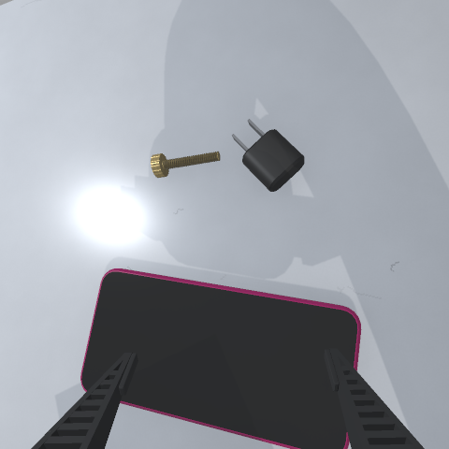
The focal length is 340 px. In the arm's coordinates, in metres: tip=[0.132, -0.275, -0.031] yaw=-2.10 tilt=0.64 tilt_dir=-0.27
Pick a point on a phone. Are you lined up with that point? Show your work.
Phone: pixel (224, 356)
Spot straight below the gripper: (248, 341)
Error right in the picture ≈ -0.012 m
Error up in the picture ≈ -0.008 m
Picture right, in the arm's axes = (cos(yaw), sin(yaw)) = (cos(-2.10), sin(-2.10)) = (-0.505, -0.863)
Picture up, in the arm's axes = (-sin(yaw), cos(yaw)) = (0.863, -0.505)
Move = error right × picture right + error up × picture up = -0.012 × (-0.505, -0.863) + (-0.008) × (0.863, -0.505) = (-0.001, 0.014) m
Goal = tip + move = (0.132, -0.275) + (-0.001, 0.014) = (0.131, -0.261) m
Length of the move = √((-0.001)² + 0.014²) = 0.014 m
Lined up (within 0.02 m)? 0.014 < 0.02, so yes
